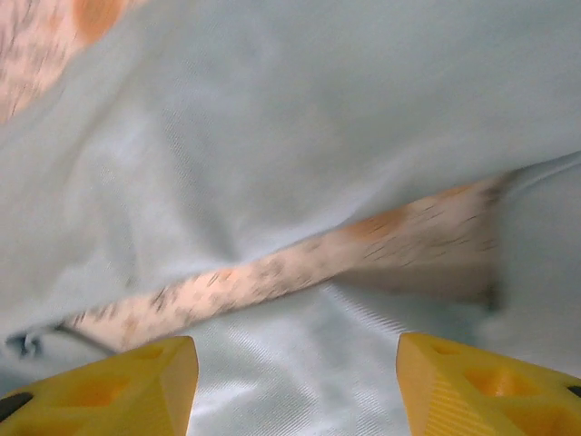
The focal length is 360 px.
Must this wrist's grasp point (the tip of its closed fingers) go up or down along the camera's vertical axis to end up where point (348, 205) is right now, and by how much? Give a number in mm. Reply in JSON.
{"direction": "up", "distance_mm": 42}

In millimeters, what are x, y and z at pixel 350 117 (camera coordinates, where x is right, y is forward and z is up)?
(29, 177, 50)

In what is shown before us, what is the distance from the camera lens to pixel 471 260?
6.44 inches

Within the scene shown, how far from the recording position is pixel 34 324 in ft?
0.993

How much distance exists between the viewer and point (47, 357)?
0.988 feet

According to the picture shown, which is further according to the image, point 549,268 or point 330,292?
point 330,292

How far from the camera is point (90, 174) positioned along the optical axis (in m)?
0.255

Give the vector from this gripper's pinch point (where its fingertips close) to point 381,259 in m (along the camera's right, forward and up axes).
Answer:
(0.044, 0.087, 0.014)

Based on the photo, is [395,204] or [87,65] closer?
[395,204]

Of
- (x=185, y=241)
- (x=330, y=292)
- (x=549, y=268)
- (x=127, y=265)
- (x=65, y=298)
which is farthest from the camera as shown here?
(x=65, y=298)

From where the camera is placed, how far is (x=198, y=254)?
0.225 m

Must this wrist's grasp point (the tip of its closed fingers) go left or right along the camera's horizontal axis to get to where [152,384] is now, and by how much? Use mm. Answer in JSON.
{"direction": "left", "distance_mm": 28}

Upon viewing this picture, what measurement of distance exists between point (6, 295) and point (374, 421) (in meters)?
0.327

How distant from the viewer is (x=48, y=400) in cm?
6.2

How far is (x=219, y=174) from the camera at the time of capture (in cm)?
21.1

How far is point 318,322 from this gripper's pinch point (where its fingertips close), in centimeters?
10.8

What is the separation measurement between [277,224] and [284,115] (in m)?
0.060

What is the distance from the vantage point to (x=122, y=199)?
24.5 centimetres

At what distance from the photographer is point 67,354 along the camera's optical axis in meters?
0.290

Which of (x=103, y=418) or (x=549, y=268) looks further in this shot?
(x=549, y=268)

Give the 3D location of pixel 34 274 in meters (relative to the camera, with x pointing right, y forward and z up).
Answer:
(-0.218, 0.295, -0.048)

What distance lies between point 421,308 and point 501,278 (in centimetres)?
3.8

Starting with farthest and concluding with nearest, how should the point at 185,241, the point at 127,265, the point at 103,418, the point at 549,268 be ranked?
the point at 127,265 → the point at 185,241 → the point at 549,268 → the point at 103,418

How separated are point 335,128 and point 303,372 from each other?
0.455 ft

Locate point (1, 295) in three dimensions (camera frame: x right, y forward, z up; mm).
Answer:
(-265, 318, -71)

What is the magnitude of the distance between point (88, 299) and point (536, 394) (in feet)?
0.958

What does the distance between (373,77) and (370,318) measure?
0.121 m
